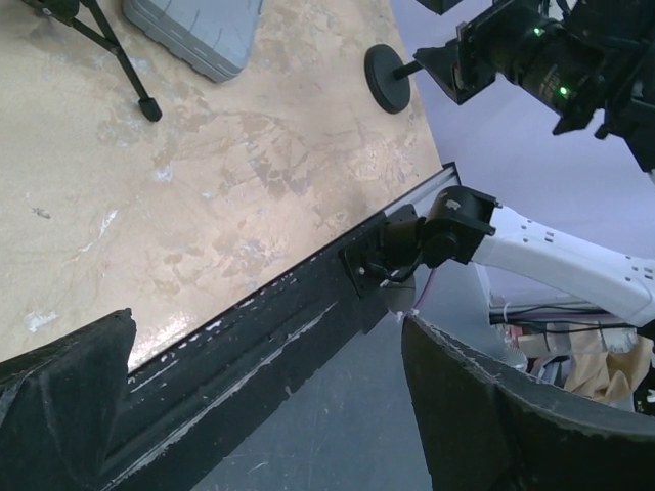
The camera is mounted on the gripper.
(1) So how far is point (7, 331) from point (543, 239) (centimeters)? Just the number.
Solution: 52.1
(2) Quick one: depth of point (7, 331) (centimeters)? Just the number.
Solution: 28.0
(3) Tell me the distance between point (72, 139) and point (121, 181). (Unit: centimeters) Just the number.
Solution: 4.9
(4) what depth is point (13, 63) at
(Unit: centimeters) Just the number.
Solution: 30.6
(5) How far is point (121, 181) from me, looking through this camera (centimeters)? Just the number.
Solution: 35.7
